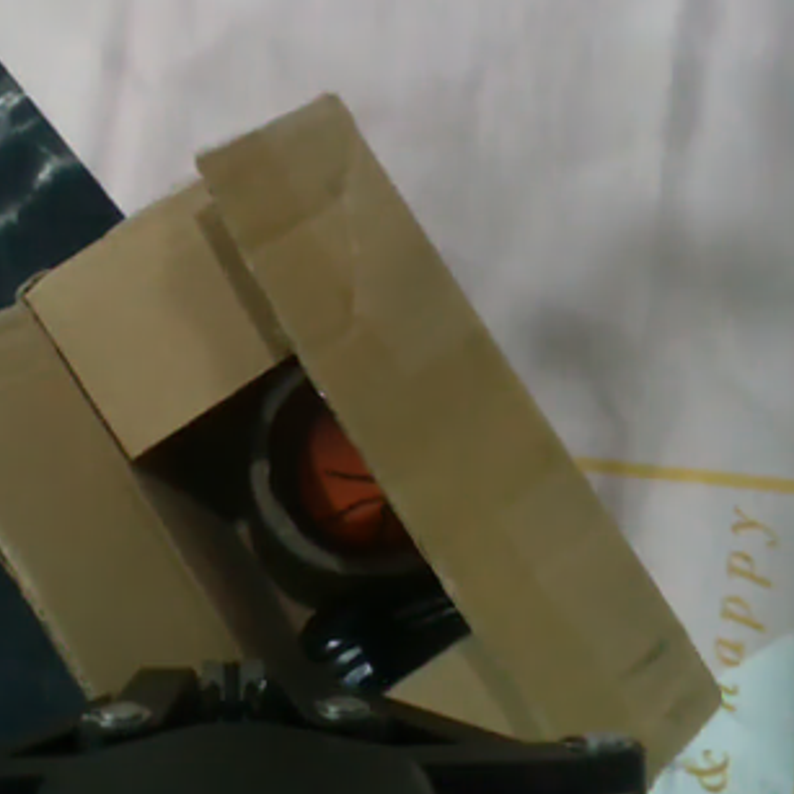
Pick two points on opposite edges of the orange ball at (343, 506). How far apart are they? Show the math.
Physical span ≈ 4.4 cm
Edges: (306, 443), (370, 552)
Apparent span = √((370 - 306)² + (552 - 443)²) = 126 px
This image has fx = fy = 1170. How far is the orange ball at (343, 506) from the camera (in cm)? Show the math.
Depth = focal length × physical span / apparent span = 1170 × 4.4 / 126 = 40.9 cm
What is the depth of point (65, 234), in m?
0.475
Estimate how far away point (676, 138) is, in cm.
46.2
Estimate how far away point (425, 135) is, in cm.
46.8
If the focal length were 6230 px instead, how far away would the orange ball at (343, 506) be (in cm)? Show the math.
Depth = focal length × physical span / apparent span = 6230 × 4.4 / 126 = 217.6 cm
